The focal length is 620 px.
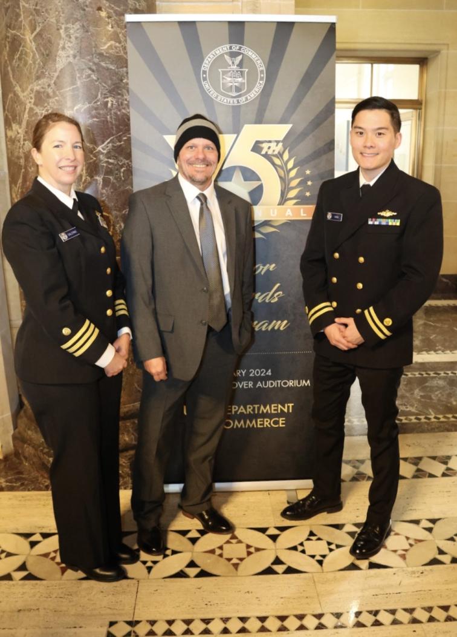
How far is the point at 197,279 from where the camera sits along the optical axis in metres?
2.43

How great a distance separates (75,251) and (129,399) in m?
1.30

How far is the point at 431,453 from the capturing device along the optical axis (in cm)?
353

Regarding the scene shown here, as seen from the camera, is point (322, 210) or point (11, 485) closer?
point (322, 210)

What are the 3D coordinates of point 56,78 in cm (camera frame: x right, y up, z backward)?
(-78, 109, -283)

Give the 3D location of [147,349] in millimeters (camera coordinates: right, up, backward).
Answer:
(-315, -121, -2408)

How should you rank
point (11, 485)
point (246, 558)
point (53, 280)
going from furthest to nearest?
point (11, 485), point (246, 558), point (53, 280)

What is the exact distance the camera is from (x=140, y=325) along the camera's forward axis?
2404 millimetres

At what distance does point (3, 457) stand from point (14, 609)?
1372mm

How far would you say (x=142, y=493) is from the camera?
2598 millimetres

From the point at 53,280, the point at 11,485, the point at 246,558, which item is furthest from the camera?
the point at 11,485

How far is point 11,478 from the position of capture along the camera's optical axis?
3.25 metres

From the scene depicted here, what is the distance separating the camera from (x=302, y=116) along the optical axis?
8.80ft

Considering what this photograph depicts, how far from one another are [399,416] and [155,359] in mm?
2191

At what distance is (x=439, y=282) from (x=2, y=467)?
6076mm

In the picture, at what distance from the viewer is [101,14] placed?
9.16ft

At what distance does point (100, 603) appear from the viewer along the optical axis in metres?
2.28

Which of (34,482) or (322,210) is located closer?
(322,210)

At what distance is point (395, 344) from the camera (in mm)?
2398

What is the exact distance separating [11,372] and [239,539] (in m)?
1.79

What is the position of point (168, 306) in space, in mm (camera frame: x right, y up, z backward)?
(-238, 49, -2457)

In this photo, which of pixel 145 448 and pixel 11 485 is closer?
pixel 145 448

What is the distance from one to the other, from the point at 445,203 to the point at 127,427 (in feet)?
19.2
